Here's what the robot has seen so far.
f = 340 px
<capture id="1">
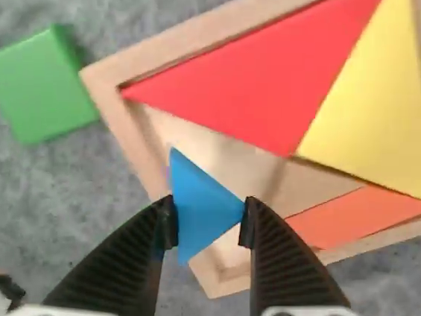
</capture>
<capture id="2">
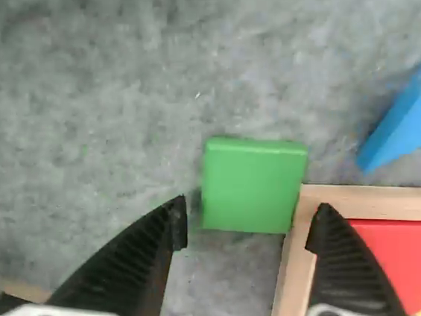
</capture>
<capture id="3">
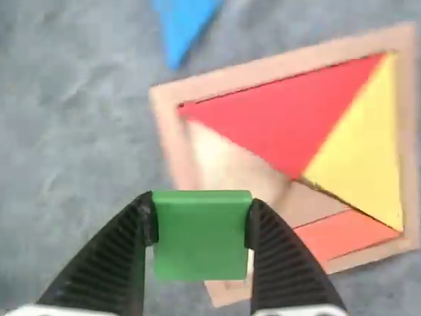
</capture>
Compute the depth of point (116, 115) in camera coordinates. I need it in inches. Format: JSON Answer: {"estimate_in": 6.2}
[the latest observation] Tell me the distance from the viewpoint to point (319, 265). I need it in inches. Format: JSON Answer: {"estimate_in": 3.6}
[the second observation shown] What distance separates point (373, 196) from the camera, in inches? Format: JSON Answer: {"estimate_in": 4.8}
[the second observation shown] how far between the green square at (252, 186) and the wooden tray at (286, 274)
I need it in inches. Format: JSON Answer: {"estimate_in": 1.8}
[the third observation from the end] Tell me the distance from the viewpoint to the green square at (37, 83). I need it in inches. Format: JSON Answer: {"estimate_in": 4.7}
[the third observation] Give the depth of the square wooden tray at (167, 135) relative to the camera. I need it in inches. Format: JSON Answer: {"estimate_in": 6.1}
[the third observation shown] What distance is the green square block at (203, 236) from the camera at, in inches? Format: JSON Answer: {"estimate_in": 4.9}
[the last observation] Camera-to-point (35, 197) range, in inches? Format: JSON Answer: {"estimate_in": 6.6}
